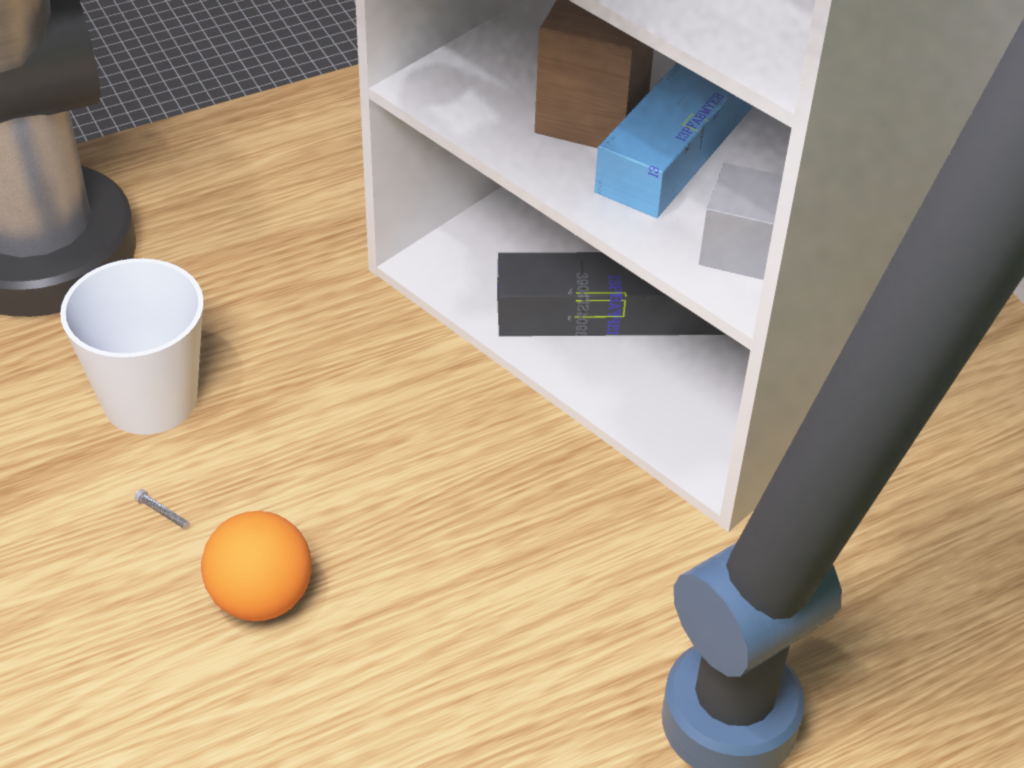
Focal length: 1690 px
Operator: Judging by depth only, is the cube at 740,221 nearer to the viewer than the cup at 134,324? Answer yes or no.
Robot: yes
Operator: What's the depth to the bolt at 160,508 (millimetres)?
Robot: 1091mm
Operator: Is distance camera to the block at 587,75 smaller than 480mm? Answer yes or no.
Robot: no
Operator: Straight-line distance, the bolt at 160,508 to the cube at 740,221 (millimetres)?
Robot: 415mm
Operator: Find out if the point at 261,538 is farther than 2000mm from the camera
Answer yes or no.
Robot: no
